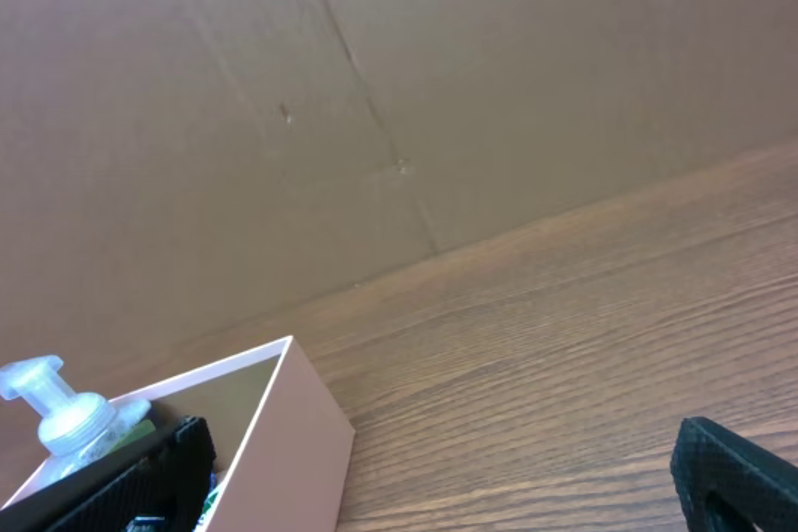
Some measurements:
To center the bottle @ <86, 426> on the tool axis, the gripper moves 24.0 cm to the left and 16.3 cm down.
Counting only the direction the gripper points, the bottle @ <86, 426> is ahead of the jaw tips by 18.0 cm.
